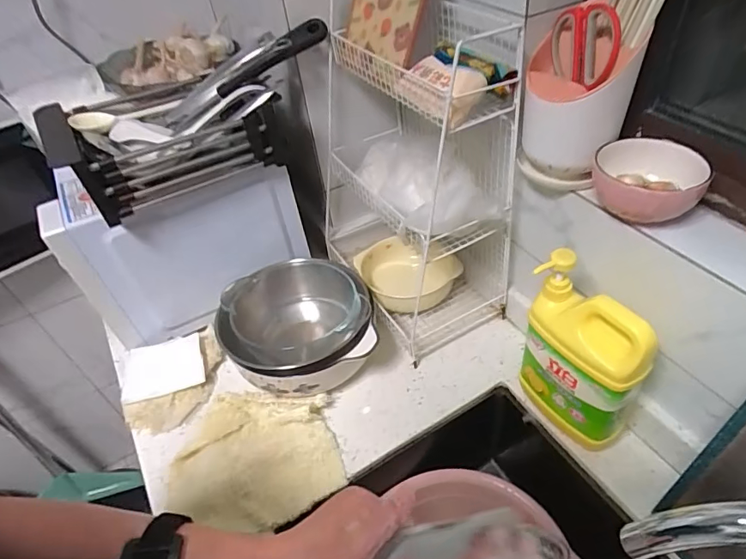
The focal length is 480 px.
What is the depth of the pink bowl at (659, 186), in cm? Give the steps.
Edge pixels: (591, 179), (711, 179)
Real span: about 12.9 cm
Span in the image = 711 - 591 = 120 px
Distance = focal length * real span / span in the image = 480 * 12.9 / 120 = 51.6 cm
